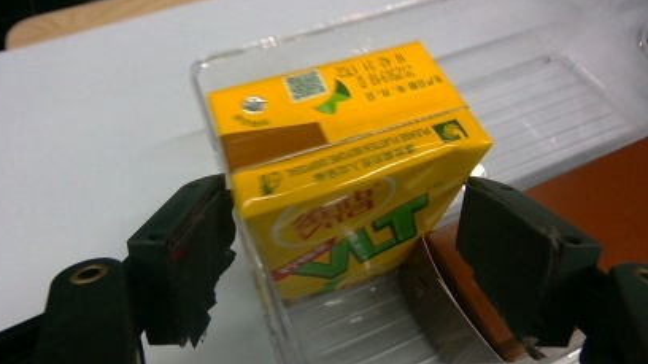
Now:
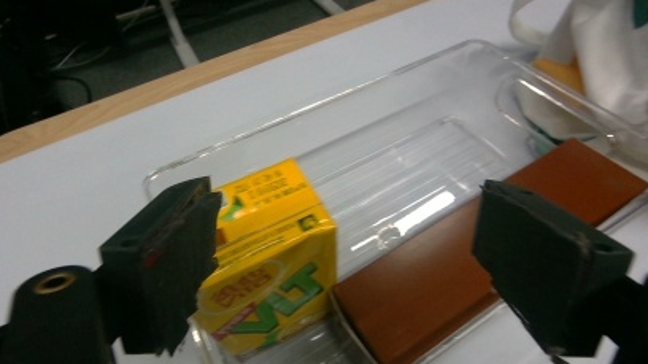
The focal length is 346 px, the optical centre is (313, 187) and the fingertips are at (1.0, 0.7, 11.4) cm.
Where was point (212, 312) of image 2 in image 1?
[285, 242]
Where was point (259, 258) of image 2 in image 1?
[376, 172]
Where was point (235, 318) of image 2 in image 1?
[306, 256]
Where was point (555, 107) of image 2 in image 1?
out of view
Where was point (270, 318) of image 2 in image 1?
[342, 262]
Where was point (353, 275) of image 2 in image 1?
[452, 223]
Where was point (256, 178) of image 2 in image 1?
[367, 61]
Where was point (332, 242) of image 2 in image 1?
[472, 166]
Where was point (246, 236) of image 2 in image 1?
[357, 138]
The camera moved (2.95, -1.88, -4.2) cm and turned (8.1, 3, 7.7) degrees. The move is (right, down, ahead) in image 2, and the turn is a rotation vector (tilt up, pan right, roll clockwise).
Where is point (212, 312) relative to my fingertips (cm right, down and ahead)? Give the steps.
In image 1: (285, 242)
Lens distortion: small
Without the rotation = (285, 242) rotated by (-8.1, -3, -7.7) degrees = (277, 299)
Parallax in x = 277 - 212 = 65 px
Pixels from centre = 277 - 313 = -36 px
Depth = (focal length × move right - pixels from centre × move ahead) / parallax = (346 × 2.95 - (-36) × (-4.2)) / 65 = (1020.7 - 151.2) / 65 = 869.5 / 65 = 13.4 cm
Right of the camera = (x - centre x) × depth / focal length = (212 - 313) × 13.4 / 346 = -3.9 cm
Down from the camera = (y - centre y) × depth / focal length = (312 - 187) × 13.4 / 346 = 4.8 cm
From the fingertips = (right, down, depth) - fingertips = (-3.9, 4.8, 13.4) - (1.0, 0.7, 11.4) = (-4.9, 4.1, 2.0) cm
Between the fingers? no
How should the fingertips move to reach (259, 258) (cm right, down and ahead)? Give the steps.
In image 1: (376, 172)
Lens distortion: small
Without the rotation = (376, 172) rotated by (-8.1, -3, -7.7) degrees = (358, 214)
Parallax in x = 358 - 259 = 99 px
Pixels from centre = 358 - 313 = 45 px
Depth = (focal length × move right - pixels from centre × move ahead) / parallax = (346 × 2.95 - 45 × (-4.2)) / 99 = (1020.7 - (-189)) / 99 = 1209.7 / 99 = 12.2 cm
Right of the camera = (x - centre x) × depth / focal length = (259 - 313) × 12.2 / 346 = -1.9 cm
Down from the camera = (y - centre y) × depth / focal length = (258 - 187) × 12.2 / 346 = 2.5 cm
From the fingertips = (right, down, depth) - fingertips = (-1.9, 2.5, 12.2) - (1.0, 0.7, 11.4) = (-2.9, 1.8, 0.8) cm
Between the fingers? no
